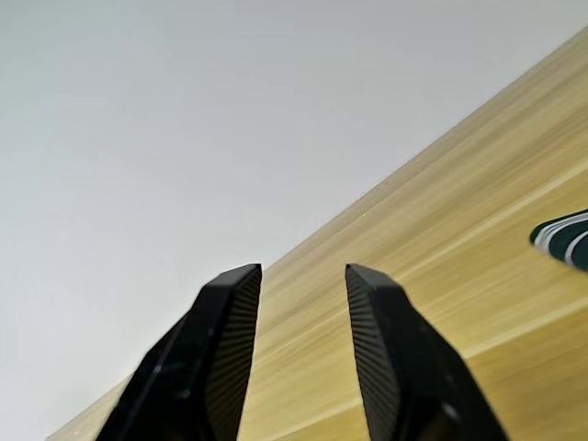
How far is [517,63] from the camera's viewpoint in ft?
1.500

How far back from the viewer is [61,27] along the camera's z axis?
0.493 meters

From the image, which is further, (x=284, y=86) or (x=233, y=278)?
(x=284, y=86)

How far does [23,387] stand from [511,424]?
1203mm

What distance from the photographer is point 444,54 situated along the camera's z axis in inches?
18.23

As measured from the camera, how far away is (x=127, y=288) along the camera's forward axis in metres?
0.686

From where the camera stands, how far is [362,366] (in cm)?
7.3

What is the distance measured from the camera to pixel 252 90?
0.519 meters

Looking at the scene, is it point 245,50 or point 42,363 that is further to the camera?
point 42,363

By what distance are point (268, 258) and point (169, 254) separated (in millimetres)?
236

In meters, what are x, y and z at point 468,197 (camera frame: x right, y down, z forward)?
(0.194, -0.047, 0.319)

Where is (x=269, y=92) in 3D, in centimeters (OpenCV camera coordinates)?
(-5.4, -27.2, 51.7)

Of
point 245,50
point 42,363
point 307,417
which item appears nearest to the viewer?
point 307,417

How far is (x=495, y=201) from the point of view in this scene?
27.8cm

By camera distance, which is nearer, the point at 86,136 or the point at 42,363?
the point at 86,136

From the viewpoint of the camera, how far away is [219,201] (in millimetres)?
606

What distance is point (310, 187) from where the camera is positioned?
57.6 cm

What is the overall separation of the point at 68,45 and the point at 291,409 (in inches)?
27.52

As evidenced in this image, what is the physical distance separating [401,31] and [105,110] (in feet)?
1.830

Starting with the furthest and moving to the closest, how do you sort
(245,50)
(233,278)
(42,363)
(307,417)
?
(42,363)
(245,50)
(307,417)
(233,278)

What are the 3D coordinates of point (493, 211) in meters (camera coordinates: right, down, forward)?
(0.187, -0.026, 0.266)

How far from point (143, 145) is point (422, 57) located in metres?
0.545

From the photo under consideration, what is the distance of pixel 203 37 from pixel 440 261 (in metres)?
0.538
